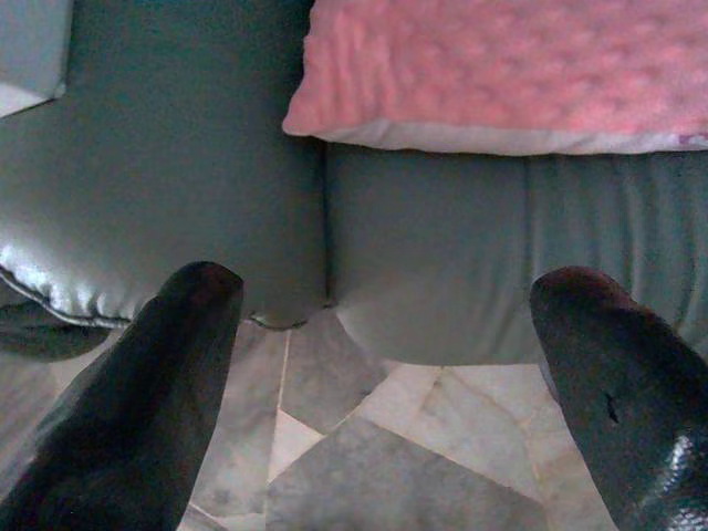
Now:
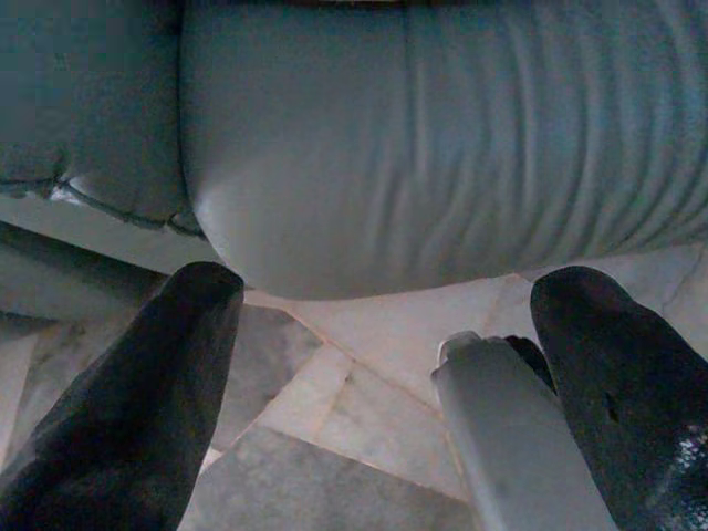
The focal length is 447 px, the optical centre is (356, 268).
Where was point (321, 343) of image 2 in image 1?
hidden
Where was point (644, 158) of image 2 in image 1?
out of view
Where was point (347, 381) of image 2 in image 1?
[435, 385]
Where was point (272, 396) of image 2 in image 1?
[368, 392]
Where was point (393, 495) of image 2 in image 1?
[474, 488]
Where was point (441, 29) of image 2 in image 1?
[557, 182]
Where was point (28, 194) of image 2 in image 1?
hidden
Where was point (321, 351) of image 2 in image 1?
hidden
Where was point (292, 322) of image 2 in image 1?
hidden
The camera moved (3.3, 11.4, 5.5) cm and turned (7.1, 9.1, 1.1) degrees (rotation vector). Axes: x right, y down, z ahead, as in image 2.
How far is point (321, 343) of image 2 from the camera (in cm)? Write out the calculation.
Same point in image 1: hidden, so can't triangulate
Estimated depth ≈ 69.0 cm
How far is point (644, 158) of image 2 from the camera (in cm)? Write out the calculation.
Same point in image 1: out of view, so can't triangulate
Estimated depth ≈ 23.8 cm
